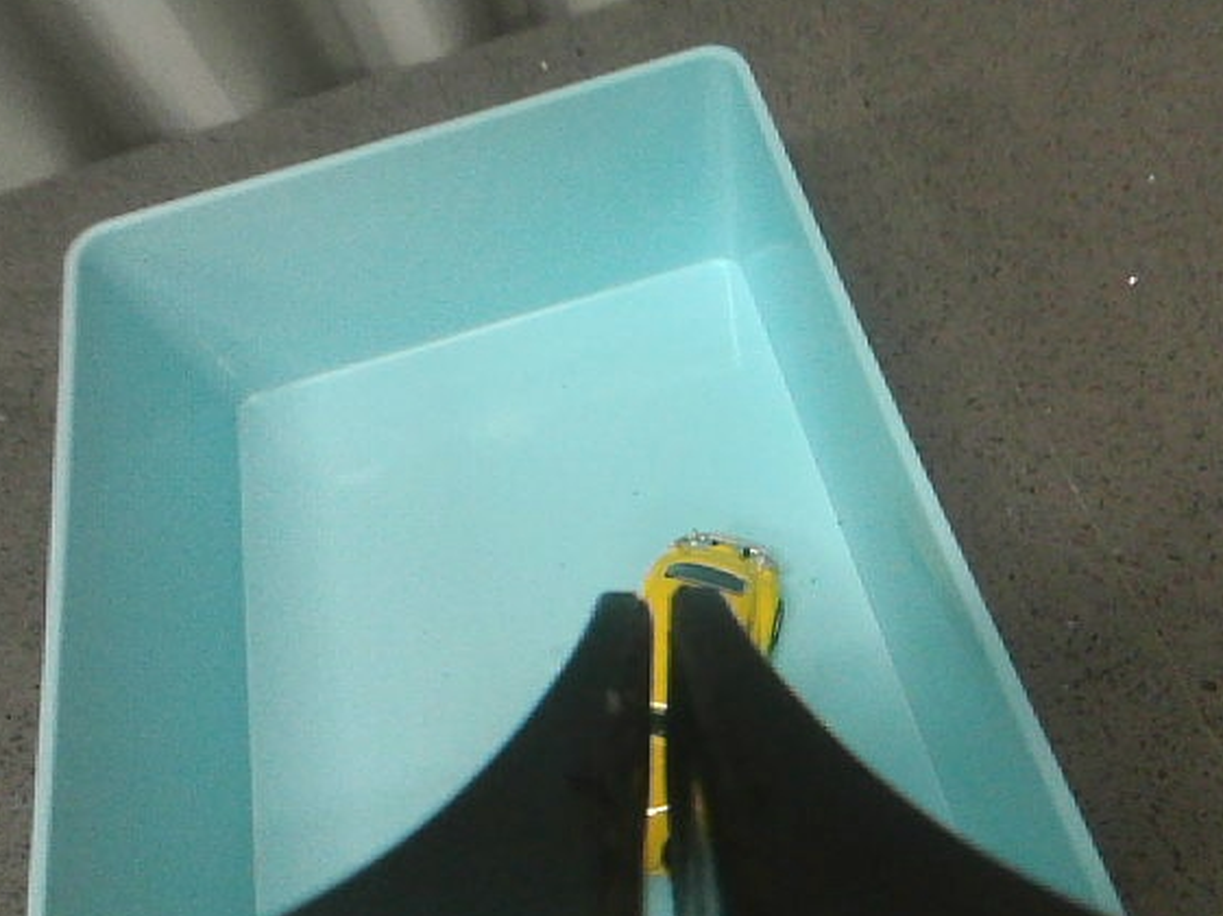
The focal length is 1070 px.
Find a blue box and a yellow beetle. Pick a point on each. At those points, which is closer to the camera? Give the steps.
Blue box: at (400, 398), depth ~ 42.1 cm
Yellow beetle: at (729, 565), depth ~ 34.4 cm
Compare the depths: 34.4 < 42.1
Answer: yellow beetle
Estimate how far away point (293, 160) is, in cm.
49.9
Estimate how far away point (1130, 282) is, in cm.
40.9
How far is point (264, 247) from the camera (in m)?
0.38
